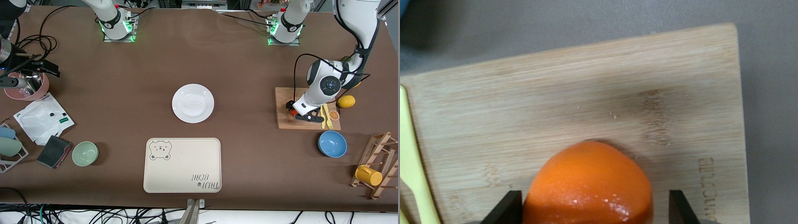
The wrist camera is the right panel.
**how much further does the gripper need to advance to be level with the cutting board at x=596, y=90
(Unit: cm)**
1 centimetre

